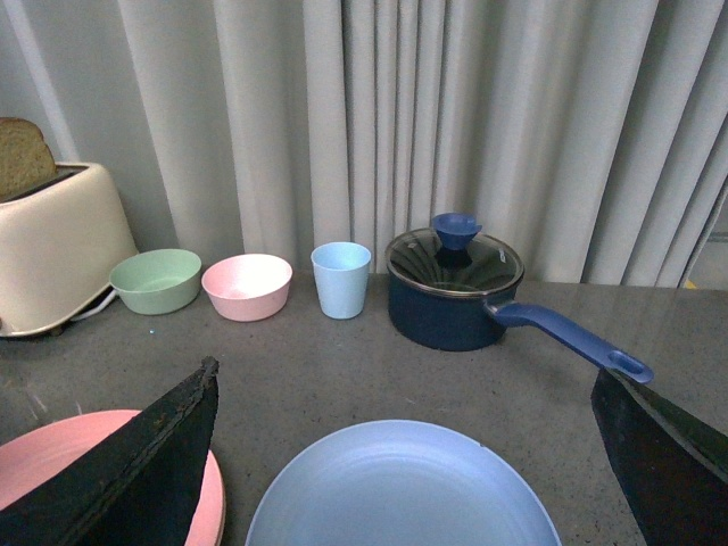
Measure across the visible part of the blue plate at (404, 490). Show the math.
Physical size ≈ 20.0 cm
Opposite edges: (272, 482), (526, 482)
Apparent size = 526 - 272 = 254 px
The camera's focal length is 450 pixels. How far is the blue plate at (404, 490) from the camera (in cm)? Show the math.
Distance from the camera = focal length × physical size / apparent size = 450 × 20.0 / 254 = 35.4 cm
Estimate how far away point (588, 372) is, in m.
0.51
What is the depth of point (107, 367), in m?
0.51
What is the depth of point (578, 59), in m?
0.56
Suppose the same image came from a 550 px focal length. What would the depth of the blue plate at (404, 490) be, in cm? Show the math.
Distance from the camera = focal length × physical size / apparent size = 550 × 20.0 / 254 = 43.3 cm
